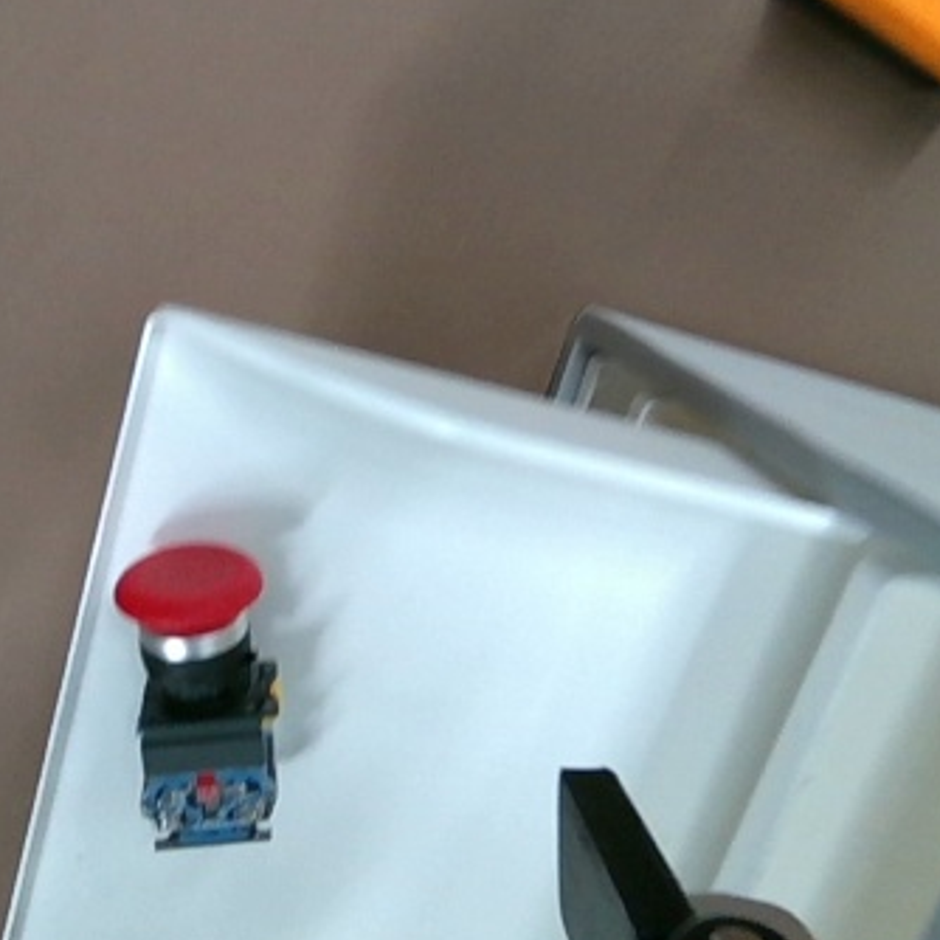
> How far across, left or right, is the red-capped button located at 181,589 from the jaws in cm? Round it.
2 cm to the left.
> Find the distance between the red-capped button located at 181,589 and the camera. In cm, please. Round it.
Approximately 28 cm.
